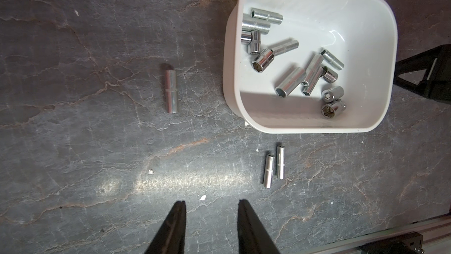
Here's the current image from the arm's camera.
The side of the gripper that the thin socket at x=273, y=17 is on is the right.
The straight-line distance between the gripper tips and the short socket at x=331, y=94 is 275 millimeters.
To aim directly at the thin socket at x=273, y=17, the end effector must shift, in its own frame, up.
